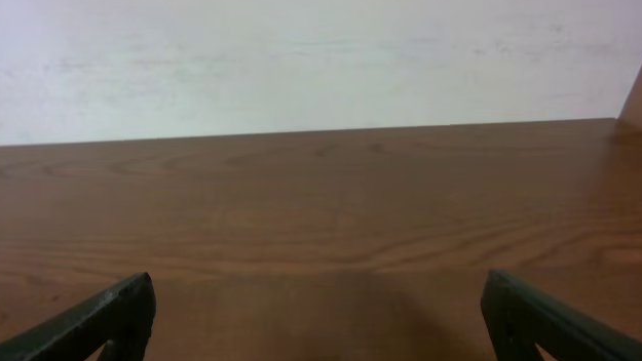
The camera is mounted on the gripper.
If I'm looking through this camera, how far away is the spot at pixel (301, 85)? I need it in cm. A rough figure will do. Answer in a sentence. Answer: In camera coordinates, the spot at pixel (301, 85) has a depth of 56 centimeters.
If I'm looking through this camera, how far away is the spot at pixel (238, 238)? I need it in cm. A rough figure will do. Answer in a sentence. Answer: In camera coordinates, the spot at pixel (238, 238) has a depth of 36 centimeters.
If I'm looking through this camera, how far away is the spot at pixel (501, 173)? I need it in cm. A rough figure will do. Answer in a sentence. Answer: In camera coordinates, the spot at pixel (501, 173) has a depth of 46 centimeters.
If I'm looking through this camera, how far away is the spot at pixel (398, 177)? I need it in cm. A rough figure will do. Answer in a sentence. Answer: In camera coordinates, the spot at pixel (398, 177) has a depth of 46 centimeters.
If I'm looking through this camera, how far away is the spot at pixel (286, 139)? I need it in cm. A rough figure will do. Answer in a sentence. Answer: In camera coordinates, the spot at pixel (286, 139) has a depth of 58 centimeters.
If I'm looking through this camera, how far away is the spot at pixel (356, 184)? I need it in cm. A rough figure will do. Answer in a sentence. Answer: In camera coordinates, the spot at pixel (356, 184) has a depth of 45 centimeters.
